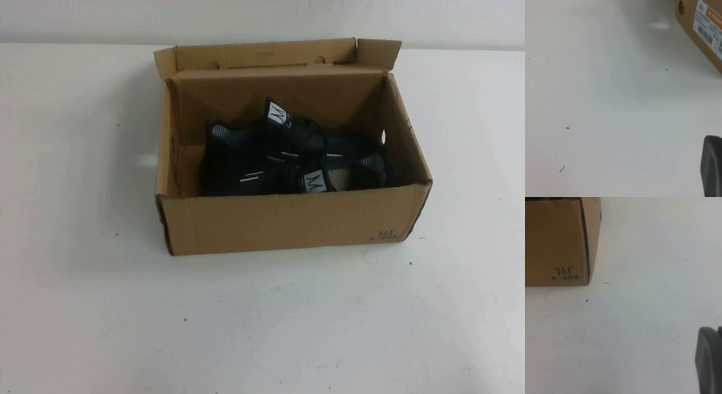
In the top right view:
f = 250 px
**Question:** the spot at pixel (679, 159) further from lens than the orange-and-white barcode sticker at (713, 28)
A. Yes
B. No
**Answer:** B

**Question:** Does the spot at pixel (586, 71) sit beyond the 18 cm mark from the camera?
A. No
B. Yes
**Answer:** B

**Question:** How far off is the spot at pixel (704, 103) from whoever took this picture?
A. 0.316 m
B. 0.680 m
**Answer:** A

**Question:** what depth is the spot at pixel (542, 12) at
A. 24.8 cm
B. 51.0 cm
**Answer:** B

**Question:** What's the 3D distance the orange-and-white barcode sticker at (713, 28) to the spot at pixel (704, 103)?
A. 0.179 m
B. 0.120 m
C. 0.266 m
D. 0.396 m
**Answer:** B

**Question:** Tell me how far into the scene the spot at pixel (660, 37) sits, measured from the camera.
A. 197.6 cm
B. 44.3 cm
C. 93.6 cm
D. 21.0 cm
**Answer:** B

